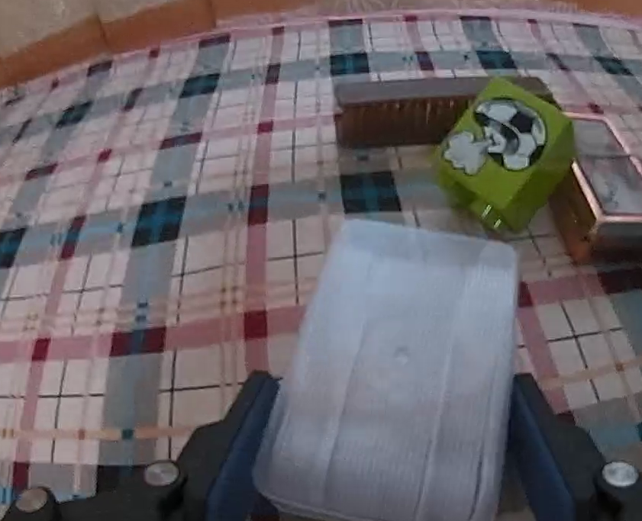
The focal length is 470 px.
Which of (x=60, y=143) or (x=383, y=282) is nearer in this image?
(x=383, y=282)

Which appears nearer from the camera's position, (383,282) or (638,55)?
(383,282)

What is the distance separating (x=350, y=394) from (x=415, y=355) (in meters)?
0.018

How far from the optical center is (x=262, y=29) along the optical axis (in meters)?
0.280

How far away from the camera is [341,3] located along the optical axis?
296mm

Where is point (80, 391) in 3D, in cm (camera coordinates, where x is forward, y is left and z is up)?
(13.3, 7.9, -4.1)

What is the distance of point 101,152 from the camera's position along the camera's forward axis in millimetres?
215

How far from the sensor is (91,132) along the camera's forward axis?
23.0 centimetres

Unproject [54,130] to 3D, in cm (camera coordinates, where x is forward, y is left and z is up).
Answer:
(24.0, 16.2, 7.7)

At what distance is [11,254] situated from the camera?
0.178 meters

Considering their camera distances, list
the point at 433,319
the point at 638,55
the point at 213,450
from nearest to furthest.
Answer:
1. the point at 213,450
2. the point at 433,319
3. the point at 638,55

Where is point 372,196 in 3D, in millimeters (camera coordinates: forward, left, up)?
(173, -19, 24)

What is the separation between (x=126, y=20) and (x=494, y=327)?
31.5 centimetres

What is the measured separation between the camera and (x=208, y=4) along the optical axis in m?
0.281

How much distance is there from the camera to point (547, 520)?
0.228ft

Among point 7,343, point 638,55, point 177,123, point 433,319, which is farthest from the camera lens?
point 638,55

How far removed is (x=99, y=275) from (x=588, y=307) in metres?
0.173

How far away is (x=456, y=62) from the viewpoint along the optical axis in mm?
239

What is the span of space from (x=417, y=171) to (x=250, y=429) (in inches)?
4.90

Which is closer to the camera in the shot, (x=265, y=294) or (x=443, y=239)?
(x=443, y=239)

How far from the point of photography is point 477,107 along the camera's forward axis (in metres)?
0.141

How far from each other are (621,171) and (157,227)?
0.181 meters

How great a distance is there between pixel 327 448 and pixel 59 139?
0.763 ft
